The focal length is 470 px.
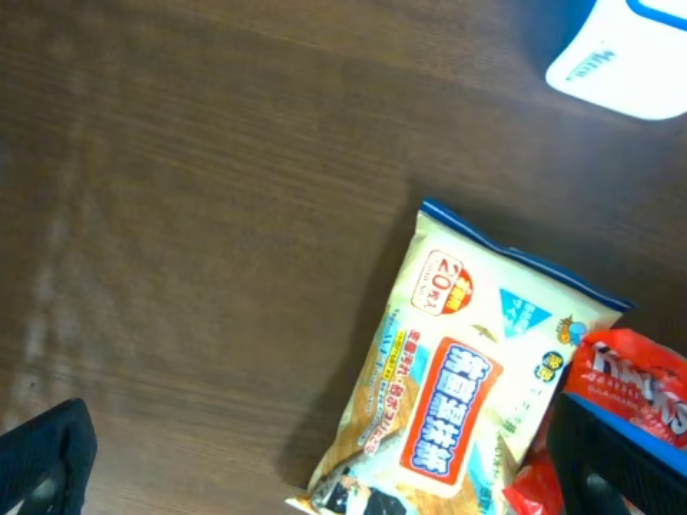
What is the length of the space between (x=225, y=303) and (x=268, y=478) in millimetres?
125

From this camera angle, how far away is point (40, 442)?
0.078 m

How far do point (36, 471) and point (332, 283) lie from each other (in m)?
0.245

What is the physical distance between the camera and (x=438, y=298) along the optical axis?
0.955ft

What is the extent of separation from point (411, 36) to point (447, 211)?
0.401ft

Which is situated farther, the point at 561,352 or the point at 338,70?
the point at 338,70

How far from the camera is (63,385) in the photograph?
1.021 ft

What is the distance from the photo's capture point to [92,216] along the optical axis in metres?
0.310

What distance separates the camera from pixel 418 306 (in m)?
0.292

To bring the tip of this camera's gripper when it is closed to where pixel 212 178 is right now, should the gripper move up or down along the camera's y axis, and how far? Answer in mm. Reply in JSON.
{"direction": "up", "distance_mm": 88}

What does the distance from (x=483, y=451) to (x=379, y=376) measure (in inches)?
3.24

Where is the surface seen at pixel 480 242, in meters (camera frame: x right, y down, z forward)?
(0.086, -0.009, 0.297)

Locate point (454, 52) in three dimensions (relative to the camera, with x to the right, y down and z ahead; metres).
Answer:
(0.075, -0.140, 0.318)

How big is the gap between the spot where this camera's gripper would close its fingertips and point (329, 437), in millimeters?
242

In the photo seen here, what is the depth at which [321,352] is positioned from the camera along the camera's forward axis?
0.318 meters

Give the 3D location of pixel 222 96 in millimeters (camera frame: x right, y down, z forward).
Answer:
(-82, -109, 313)

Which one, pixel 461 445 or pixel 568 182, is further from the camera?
pixel 568 182

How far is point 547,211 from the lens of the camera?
322 mm

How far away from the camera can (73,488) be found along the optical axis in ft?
0.288

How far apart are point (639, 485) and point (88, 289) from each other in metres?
0.326

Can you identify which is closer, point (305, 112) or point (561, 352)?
point (561, 352)

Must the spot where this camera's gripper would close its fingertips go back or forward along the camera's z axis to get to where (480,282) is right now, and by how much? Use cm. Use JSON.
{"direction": "forward", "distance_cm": 19.4}

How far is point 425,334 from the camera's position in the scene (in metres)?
0.291

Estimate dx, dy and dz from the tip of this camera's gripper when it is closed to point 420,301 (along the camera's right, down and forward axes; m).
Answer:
(0.052, -0.007, 0.197)

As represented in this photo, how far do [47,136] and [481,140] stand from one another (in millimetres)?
296
